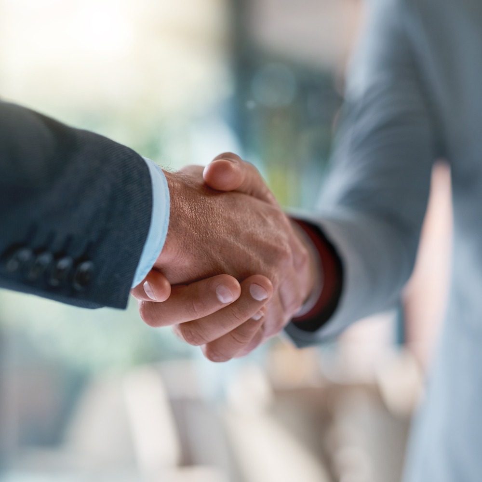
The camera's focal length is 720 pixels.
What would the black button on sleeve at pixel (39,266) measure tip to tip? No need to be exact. Approx. 2 cm.
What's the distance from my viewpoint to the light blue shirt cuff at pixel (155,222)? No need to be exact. Approx. 40 cm.
